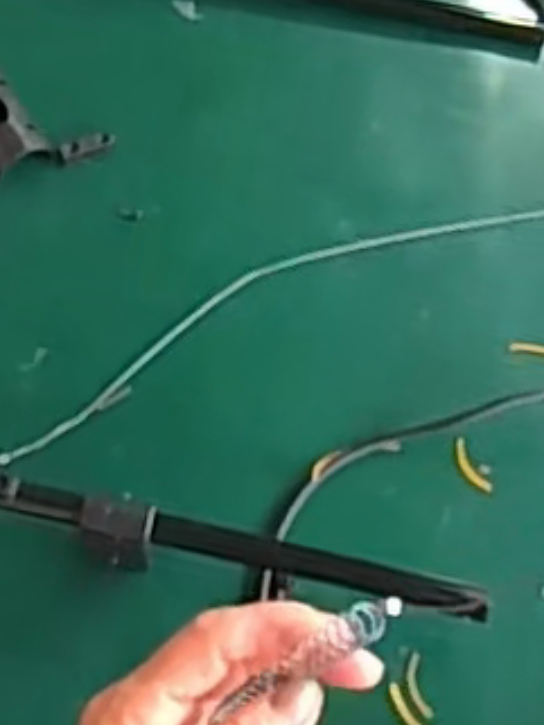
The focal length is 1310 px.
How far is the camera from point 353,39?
0.854m

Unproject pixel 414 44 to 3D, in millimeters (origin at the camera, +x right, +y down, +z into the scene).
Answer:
(95, -211, 856)

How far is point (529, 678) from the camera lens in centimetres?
70.9

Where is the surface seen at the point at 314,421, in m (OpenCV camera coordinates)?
(0.024, 0.032, 0.753)

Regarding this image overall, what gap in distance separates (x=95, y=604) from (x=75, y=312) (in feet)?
0.550

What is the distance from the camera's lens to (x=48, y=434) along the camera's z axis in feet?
2.440

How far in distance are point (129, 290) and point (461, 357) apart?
198mm

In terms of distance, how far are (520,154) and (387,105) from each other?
90mm

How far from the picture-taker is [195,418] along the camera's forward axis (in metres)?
0.746

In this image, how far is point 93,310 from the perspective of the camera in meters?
0.774

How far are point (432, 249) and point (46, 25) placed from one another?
292 millimetres

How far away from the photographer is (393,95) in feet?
2.751

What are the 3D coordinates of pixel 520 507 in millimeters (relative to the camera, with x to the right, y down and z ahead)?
(135, 77, 744)

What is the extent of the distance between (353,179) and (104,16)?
0.202 metres

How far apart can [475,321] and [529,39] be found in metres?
0.209

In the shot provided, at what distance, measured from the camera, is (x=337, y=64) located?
33.24 inches

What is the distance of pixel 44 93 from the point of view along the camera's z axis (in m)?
0.818

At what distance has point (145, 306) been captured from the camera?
2.545 feet
